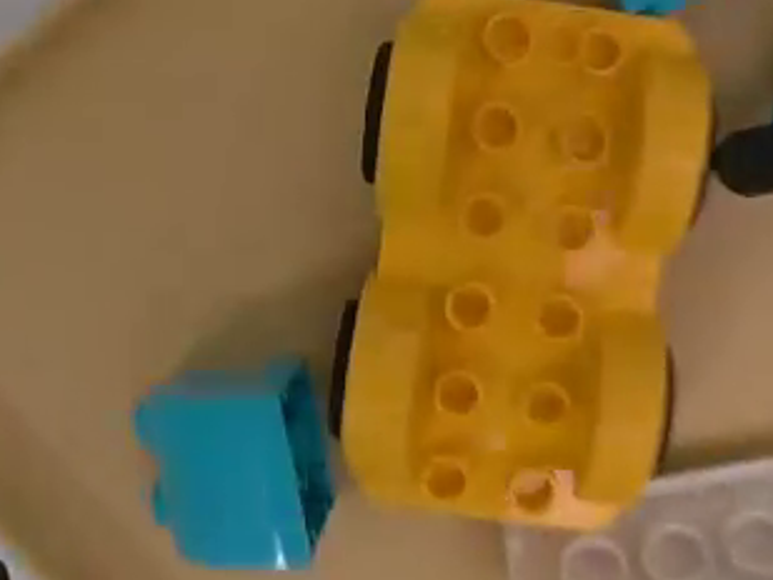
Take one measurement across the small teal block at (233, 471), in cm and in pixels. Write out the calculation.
Physical span ≈ 3.4 cm
Edge pixels: (155, 482), (329, 458)
Span in pixels = √((329 - 155)² + (482 - 458)²) = 176 px
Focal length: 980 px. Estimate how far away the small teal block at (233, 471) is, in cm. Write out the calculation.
Distance from the camera = focal length · physical span / span in pixels = 980 · 3.4 / 176 = 18.9 cm
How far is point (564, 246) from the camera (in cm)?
16.9
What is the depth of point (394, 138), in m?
0.166
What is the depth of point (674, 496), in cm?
20.3
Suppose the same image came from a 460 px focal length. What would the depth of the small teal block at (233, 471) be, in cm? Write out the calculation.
Distance from the camera = focal length · physical span / span in pixels = 460 · 3.4 / 176 = 8.9 cm
